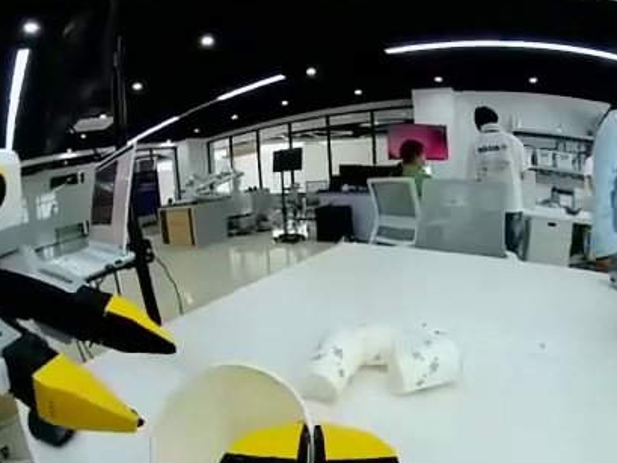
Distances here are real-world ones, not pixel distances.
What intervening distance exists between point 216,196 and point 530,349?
5.27 meters

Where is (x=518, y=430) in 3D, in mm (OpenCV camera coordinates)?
(250, 224, 257)

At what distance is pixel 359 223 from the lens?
4.37 meters

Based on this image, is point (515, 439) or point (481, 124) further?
point (481, 124)

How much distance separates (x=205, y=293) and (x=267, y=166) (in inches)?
138.21

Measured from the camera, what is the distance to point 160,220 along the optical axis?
5.21m

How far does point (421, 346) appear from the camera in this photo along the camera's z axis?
1.241ft

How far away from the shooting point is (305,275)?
0.90 m

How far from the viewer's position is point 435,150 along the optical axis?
285.0cm

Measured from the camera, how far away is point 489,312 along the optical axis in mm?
572

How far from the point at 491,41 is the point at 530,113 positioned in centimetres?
205.9

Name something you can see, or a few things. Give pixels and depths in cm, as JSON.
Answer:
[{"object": "open cup", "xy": [219, 429], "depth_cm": 12.2}]

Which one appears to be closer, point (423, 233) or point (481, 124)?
point (423, 233)

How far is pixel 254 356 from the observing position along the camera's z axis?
487 millimetres

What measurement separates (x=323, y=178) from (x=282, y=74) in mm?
2268

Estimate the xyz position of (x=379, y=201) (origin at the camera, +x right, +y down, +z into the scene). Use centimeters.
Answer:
(52.2, -22.9, 231.1)

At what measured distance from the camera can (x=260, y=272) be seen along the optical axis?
3.46 m

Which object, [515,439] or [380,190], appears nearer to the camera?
[515,439]
